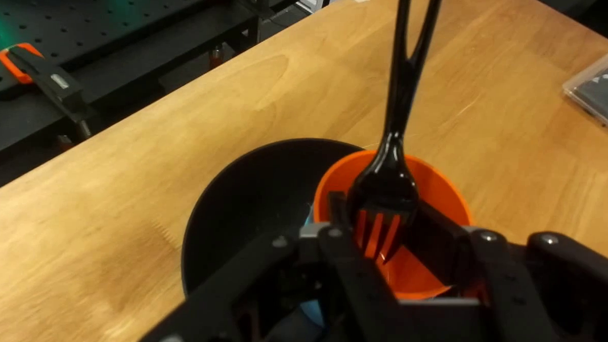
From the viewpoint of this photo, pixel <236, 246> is 10.7 inches away.
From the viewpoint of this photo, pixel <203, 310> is 3.5 inches away.
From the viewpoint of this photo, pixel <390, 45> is 18.2 inches away.
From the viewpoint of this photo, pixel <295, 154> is 10.9 inches away.
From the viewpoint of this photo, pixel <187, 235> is 8.5 inches away.
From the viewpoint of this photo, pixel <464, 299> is 3.8 inches away.
